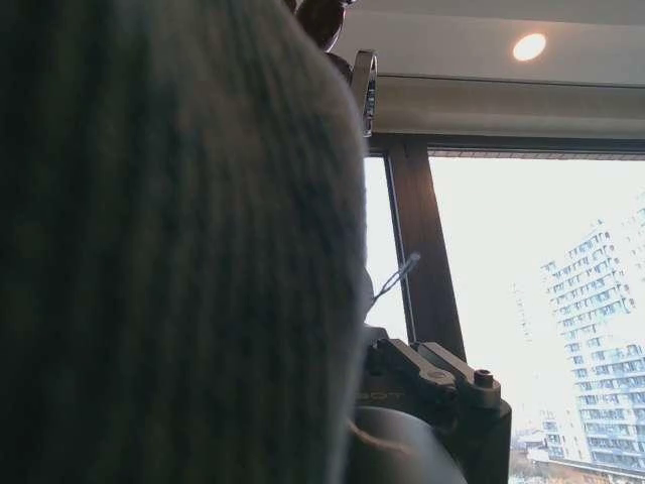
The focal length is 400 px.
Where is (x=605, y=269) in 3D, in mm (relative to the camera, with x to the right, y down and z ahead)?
(1075, 93, 1450)

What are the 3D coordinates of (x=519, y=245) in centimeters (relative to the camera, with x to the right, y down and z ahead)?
(76.6, 0.3, 147.9)

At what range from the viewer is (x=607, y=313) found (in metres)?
1.39

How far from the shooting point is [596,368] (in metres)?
1.32

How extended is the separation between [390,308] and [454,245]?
0.35 m

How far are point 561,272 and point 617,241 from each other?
27.6 cm

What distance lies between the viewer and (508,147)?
5.255 ft

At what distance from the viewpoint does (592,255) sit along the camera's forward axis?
1469mm

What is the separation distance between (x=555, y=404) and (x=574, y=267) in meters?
0.51

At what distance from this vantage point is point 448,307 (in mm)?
1354

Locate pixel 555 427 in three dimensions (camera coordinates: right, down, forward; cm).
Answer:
(76.9, 58.7, 125.2)

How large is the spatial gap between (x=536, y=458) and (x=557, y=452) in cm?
7.4

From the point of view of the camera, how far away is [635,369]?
52.07 inches

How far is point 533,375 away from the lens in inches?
51.47

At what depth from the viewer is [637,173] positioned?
63.33 inches

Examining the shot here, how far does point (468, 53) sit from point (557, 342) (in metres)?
1.02

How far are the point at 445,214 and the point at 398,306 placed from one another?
0.42 meters

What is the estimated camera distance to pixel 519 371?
4.297 feet
